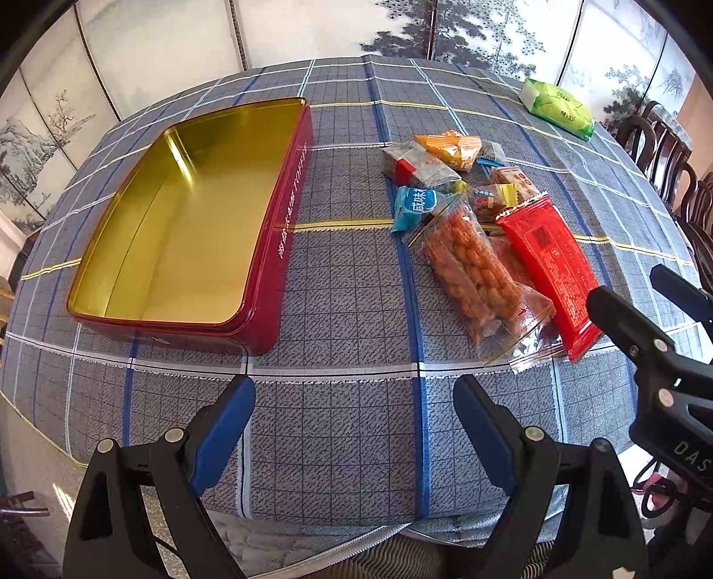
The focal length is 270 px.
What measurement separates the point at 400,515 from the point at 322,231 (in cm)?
19.5

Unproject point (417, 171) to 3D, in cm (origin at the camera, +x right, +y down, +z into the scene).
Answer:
(4.8, -9.9, 18.8)

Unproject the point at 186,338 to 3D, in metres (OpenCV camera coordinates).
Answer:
(-0.093, 0.020, 0.130)

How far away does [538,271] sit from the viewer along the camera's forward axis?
0.148 metres

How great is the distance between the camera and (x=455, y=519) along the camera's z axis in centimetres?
11.6

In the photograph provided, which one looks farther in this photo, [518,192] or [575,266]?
[518,192]

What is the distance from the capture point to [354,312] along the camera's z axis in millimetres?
170

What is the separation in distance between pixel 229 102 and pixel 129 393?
1.405 ft

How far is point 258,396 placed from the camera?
0.488ft

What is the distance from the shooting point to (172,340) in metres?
0.138

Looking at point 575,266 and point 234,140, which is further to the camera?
point 234,140

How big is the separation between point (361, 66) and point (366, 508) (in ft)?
1.984

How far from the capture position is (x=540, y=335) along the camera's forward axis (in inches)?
5.62

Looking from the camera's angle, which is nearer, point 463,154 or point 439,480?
point 439,480

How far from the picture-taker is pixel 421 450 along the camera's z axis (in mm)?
132

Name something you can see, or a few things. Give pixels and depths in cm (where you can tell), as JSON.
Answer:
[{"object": "red toffee tin", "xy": [276, 249], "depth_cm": 15.6}, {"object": "blue-and-white sachet", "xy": [416, 206], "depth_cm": 17.7}, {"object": "red packet", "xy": [550, 263], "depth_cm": 14.6}, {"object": "green tissue pack", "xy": [559, 106]}, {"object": "orange pack", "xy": [450, 147], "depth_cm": 19.8}]

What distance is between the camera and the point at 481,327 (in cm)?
15.1

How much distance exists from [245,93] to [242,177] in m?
0.261
